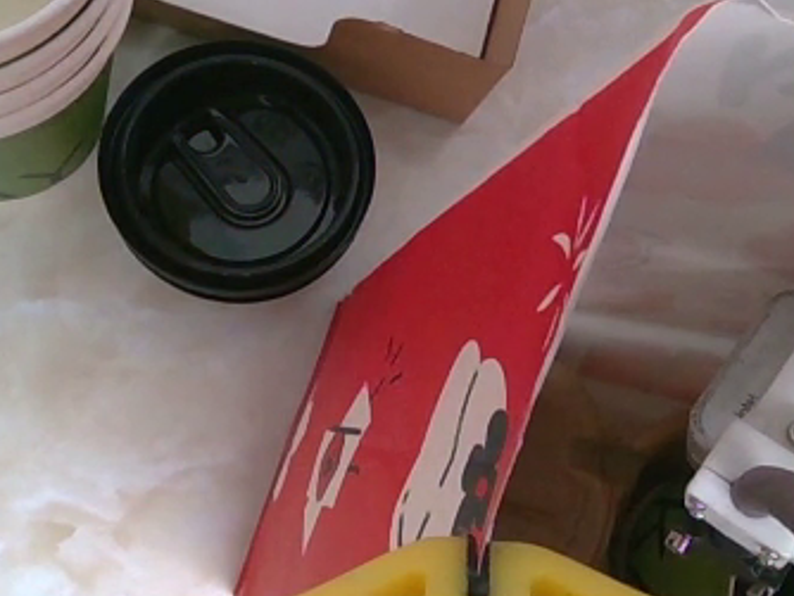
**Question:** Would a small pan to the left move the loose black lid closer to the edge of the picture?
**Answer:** no

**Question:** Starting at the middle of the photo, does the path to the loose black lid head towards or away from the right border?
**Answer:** away from

